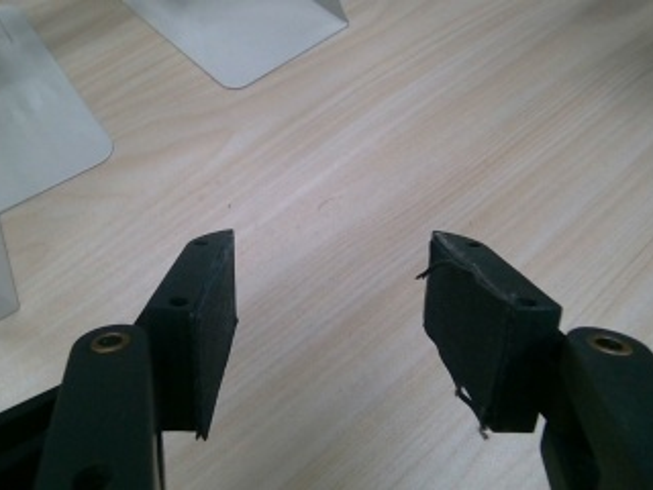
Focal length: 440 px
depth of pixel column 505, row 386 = 3 inches
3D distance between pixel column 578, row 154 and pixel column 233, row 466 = 8 inches
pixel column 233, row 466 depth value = 6 inches
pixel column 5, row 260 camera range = 7 inches
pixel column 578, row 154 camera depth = 9 inches
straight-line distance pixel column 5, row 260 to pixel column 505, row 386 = 7 inches
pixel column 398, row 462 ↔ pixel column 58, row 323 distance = 5 inches
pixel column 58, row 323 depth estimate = 6 inches
